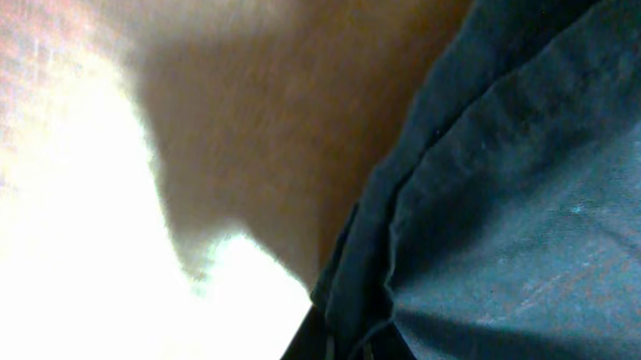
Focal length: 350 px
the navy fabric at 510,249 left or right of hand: right
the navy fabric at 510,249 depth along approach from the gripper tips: 0.8 centimeters
